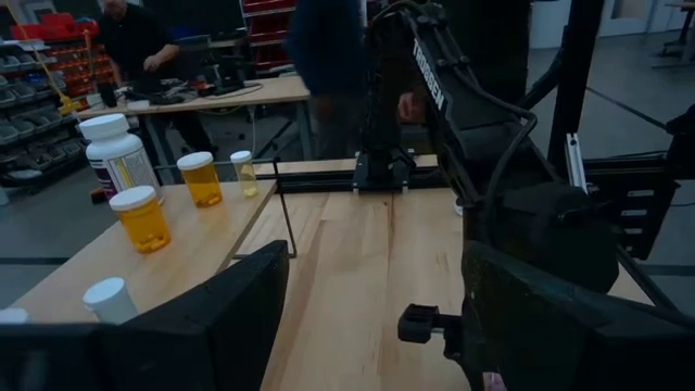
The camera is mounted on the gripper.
[request] Assess if point (78, 163) is at a larger distance from the camera than point (35, 179).
[reply] yes
[request] Camera-wise, point (622, 311) or point (407, 43), which is closer? Reply in plain English.
[reply] Point (622, 311) sits closer.
[request] 60 cm: is point (484, 139) farther than that from the camera?
[reply] no
[request] Say the depth of point (59, 140). Reply in plain English.
[reply] Roughly 368.4 cm from the viewpoint.
[request] Estimate, in the real 3D scene, the distance from point (484, 139) to point (407, 43). Reply in plain English.
[reply] Looks like 16.6 cm.
[request] From this vantage point, how far off is point (453, 302)? Reply in plain English.
[reply] Point (453, 302) sits about 48.3 cm away.
[request] Please estimate how far point (59, 140) lies from point (78, 163). Reply in plain English.
[reply] approx 28.6 cm
